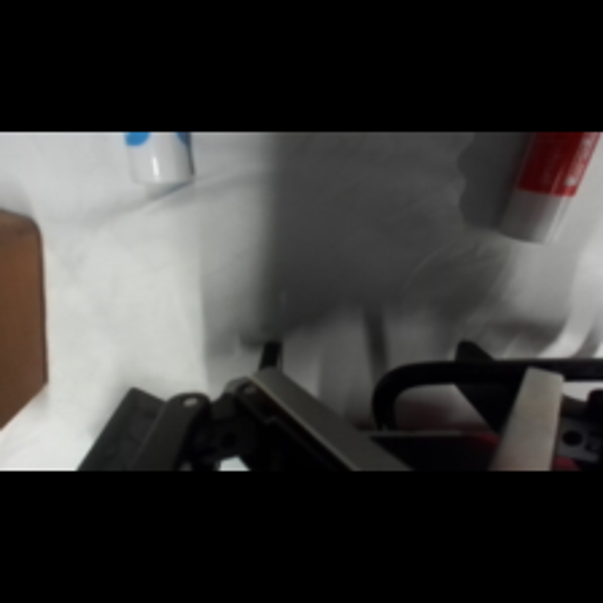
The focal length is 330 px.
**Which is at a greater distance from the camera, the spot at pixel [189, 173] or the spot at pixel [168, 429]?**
The spot at pixel [189, 173].

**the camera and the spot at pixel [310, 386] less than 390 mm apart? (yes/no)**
Yes.

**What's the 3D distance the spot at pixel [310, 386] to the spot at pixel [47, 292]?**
126 mm.

